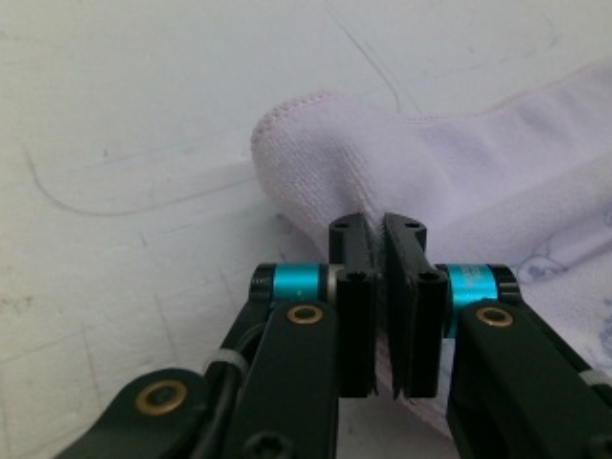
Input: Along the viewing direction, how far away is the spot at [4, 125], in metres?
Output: about 0.151 metres
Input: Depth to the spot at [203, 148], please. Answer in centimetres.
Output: about 15.6 centimetres
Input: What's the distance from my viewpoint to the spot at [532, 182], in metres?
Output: about 0.164 metres
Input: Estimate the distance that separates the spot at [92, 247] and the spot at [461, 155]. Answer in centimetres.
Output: about 14.0 centimetres
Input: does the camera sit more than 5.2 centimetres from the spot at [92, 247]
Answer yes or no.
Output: yes
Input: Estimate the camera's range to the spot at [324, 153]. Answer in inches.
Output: about 4.5 inches
